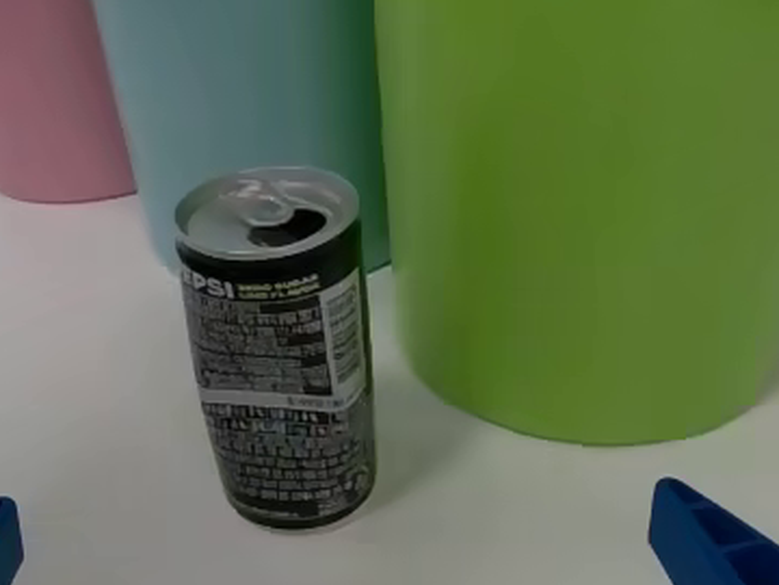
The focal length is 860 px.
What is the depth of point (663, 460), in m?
0.28
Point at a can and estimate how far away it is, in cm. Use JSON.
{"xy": [275, 313], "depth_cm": 22.5}
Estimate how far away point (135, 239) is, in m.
0.45
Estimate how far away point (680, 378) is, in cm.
27.5
